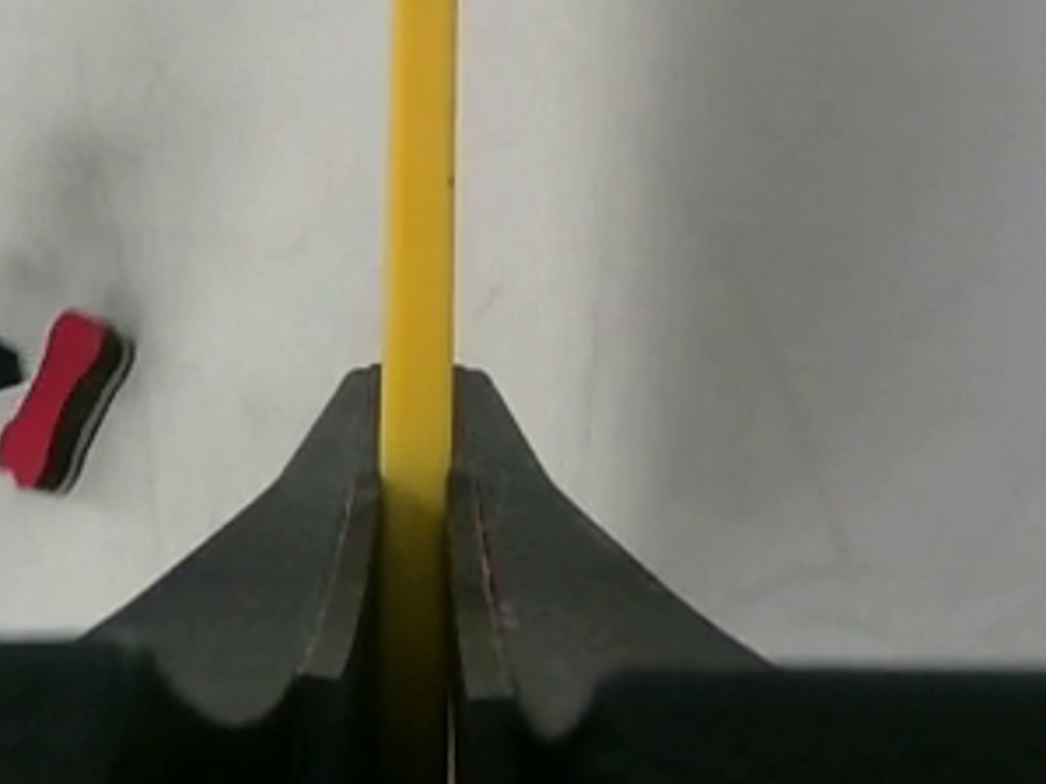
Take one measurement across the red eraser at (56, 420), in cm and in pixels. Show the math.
Actual size ≈ 7.0 cm
Edges: (26, 486), (101, 324)
Size in the image = √((101 - 26)² + (486 - 324)²) = 179 px
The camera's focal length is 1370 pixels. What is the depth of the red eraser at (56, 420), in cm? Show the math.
Depth = focal length · actual size / size in the image = 1370 · 7.0 / 179 = 53.6 cm
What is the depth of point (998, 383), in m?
0.310
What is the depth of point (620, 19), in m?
0.432
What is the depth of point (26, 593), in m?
0.541
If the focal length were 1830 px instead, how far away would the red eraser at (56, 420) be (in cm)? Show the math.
Depth = focal length · actual size / size in the image = 1830 · 7.0 / 179 = 71.6 cm
